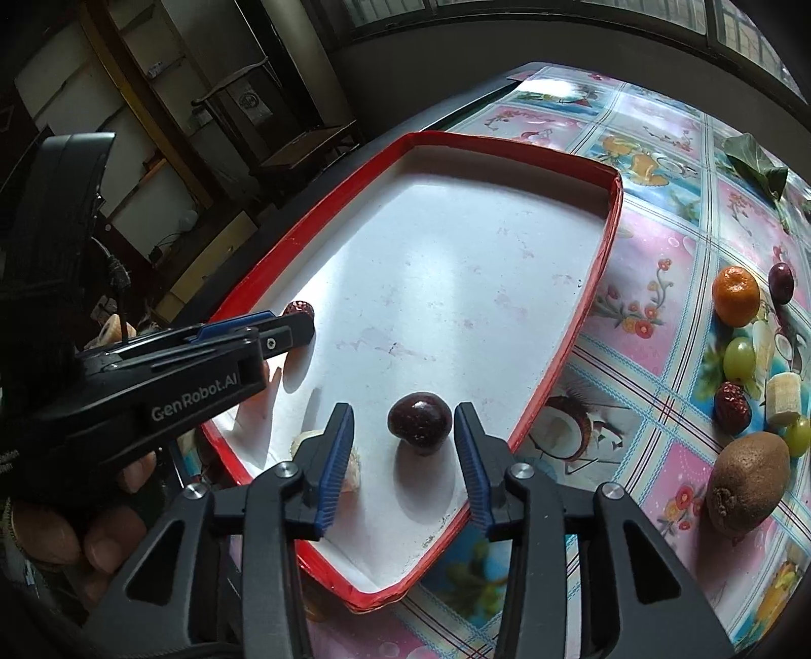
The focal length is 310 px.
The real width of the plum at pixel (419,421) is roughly 2.6 centimetres.
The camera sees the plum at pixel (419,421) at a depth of 12.4 centimetres.
